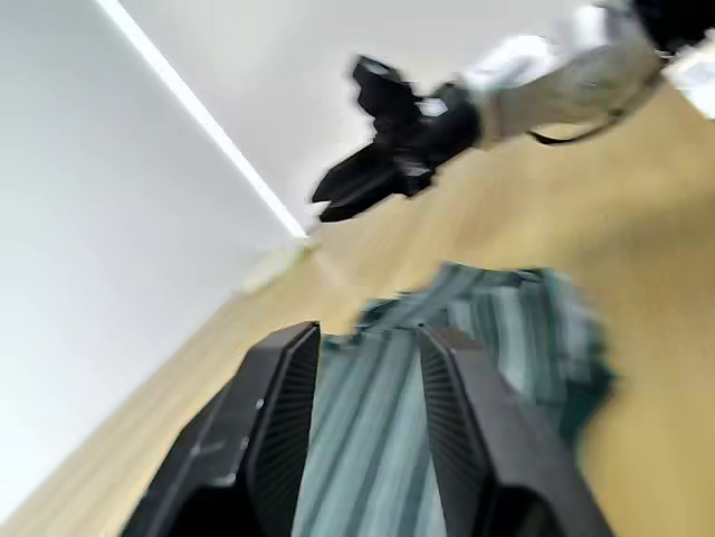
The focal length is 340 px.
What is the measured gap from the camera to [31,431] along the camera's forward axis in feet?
1.858

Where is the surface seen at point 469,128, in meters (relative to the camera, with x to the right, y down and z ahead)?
(0.087, -0.132, 0.276)

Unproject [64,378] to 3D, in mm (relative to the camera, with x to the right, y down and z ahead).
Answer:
(-545, 162, 616)

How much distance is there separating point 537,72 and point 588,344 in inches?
8.00

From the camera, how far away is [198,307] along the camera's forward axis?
0.838 m

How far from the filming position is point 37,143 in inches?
26.64

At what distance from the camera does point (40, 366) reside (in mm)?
595

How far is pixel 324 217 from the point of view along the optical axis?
29.3 cm

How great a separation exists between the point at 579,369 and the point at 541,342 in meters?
0.030

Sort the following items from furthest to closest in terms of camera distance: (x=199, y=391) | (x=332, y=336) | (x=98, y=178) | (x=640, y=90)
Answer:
1. (x=98, y=178)
2. (x=199, y=391)
3. (x=332, y=336)
4. (x=640, y=90)

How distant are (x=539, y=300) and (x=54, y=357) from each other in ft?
2.585

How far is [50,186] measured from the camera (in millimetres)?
677

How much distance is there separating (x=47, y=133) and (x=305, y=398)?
3.131 feet

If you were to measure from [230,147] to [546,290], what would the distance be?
1.034m

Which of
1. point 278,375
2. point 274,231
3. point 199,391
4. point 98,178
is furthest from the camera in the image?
point 274,231

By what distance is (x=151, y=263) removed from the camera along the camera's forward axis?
783 millimetres

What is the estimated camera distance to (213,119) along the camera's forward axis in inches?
39.97

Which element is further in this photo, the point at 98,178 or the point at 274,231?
the point at 274,231

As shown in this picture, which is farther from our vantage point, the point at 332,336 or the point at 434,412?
the point at 332,336

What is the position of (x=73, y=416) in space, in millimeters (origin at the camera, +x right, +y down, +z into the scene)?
(-527, 231, 614)

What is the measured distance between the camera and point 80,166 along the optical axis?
2.396 feet

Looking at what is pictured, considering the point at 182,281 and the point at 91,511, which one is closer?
the point at 91,511

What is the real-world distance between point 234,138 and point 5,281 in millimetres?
674
